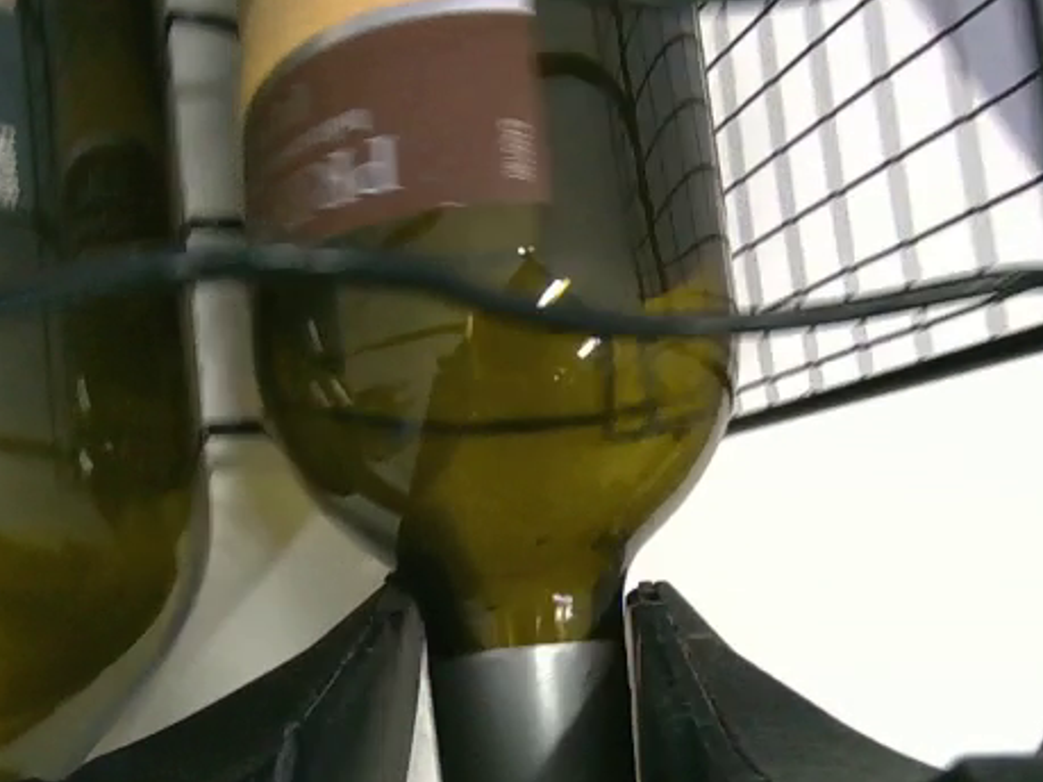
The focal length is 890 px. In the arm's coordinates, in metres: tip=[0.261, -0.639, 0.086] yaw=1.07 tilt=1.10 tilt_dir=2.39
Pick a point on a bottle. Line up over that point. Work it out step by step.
Bottle: pixel (21, 537)
Spot straight below the gripper: (531, 602)
Error right in the picture ≈ -0.073 m
Error up in the picture ≈ 0.007 m
Picture right, in the arm's axes = (cos(yaw), sin(yaw)) = (cos(1.07), sin(1.07)) = (0.480, 0.877)
Picture up, in the arm's axes = (-sin(yaw), cos(yaw)) = (-0.877, 0.480)
Move = error right × picture right + error up × picture up = -0.073 × (0.480, 0.877) + 0.007 × (-0.877, 0.480) = (-0.041, -0.061) m
Goal = tip + move = (0.261, -0.639) + (-0.041, -0.061) = (0.220, -0.700) m
Length of the move = √((-0.041)² + (-0.061)²) = 0.073 m
Lined up to begin with (within 0.02 m)? 0.073 ≥ 0.02, so no
